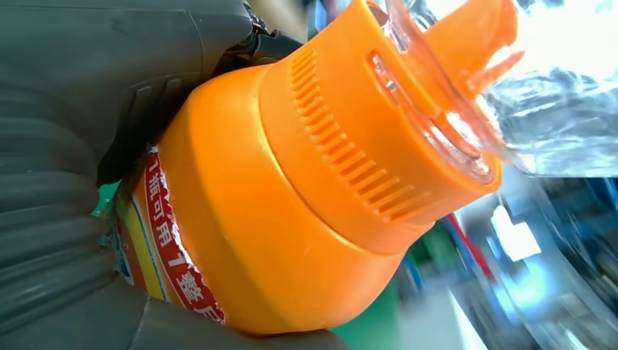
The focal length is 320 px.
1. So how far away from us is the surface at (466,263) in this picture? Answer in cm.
286
